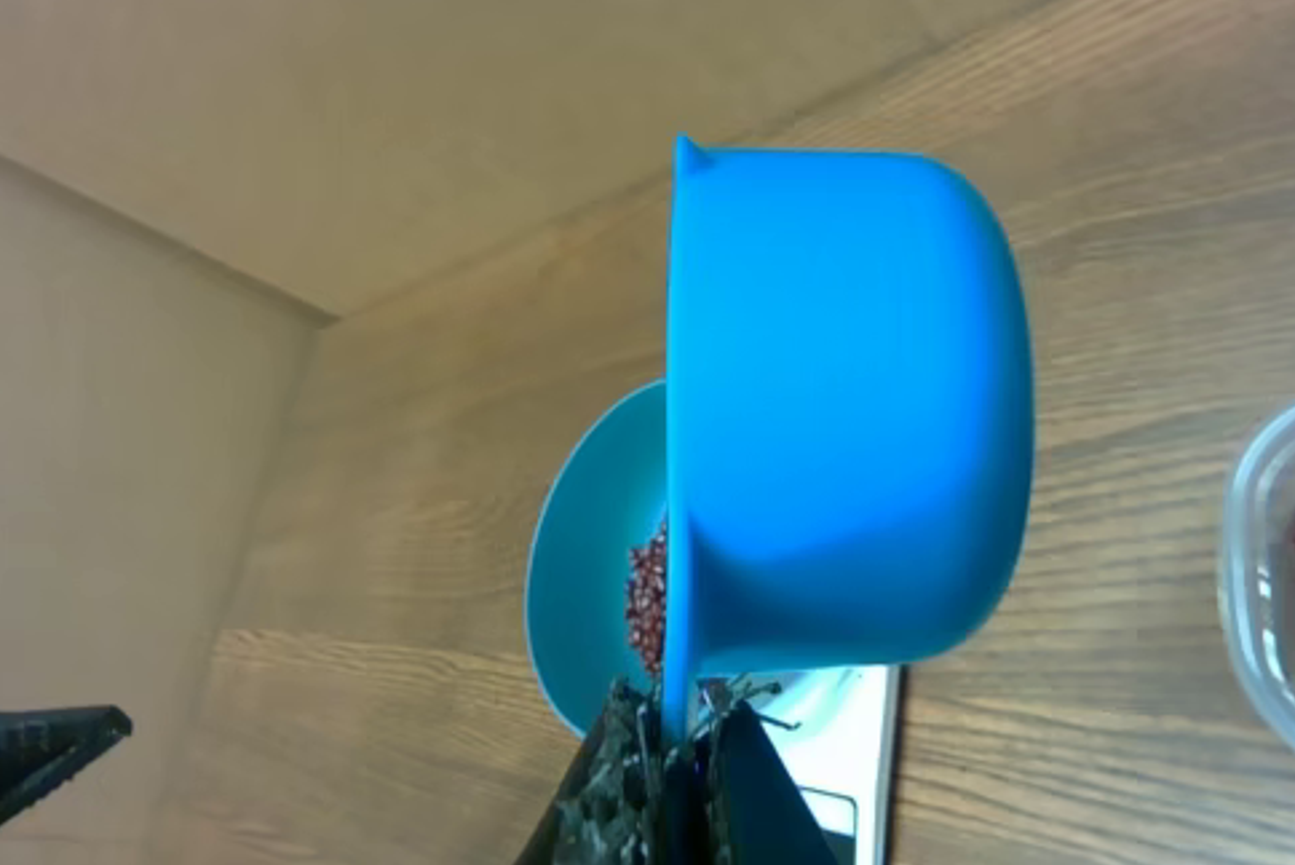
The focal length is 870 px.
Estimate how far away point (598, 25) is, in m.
0.550
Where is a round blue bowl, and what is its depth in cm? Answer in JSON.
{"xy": [606, 507], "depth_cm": 46.3}
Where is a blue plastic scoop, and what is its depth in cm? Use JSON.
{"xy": [849, 341], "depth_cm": 10.4}
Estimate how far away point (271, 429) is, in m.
1.047
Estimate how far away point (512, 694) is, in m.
0.579
